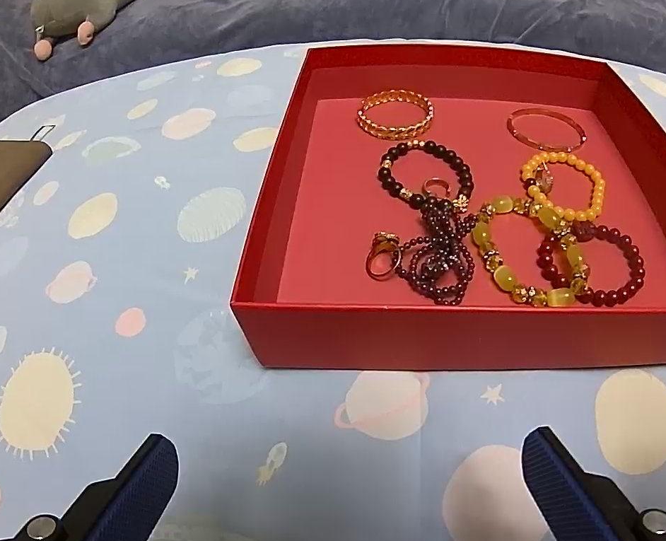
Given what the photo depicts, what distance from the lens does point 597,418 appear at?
0.161 metres

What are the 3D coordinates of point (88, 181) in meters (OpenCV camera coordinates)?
(-0.203, -0.078, 0.318)

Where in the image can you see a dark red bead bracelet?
(594, 266)

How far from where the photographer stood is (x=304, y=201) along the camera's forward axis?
0.852 ft

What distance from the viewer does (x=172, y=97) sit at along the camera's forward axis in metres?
0.388

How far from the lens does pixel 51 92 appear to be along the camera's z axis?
0.837m

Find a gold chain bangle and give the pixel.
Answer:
[394,112]

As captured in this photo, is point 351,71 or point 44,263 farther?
point 351,71

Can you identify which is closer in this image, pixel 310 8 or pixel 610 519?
pixel 610 519

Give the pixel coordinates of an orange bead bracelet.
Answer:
[563, 196]

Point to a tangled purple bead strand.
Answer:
(435, 259)

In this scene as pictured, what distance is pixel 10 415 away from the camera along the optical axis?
19.1 cm

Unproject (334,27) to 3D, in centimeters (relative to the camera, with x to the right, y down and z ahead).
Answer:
(0.0, -47.5, 75.7)

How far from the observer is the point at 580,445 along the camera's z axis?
0.155 m

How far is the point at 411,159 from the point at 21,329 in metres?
0.280

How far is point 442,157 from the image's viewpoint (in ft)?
0.902

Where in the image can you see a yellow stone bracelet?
(527, 259)

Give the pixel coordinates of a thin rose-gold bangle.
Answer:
[548,129]

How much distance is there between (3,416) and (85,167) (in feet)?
0.745

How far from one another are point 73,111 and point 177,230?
313 mm

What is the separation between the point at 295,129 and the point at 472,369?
0.174 metres

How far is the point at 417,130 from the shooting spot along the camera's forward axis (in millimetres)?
292

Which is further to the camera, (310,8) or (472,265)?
(310,8)
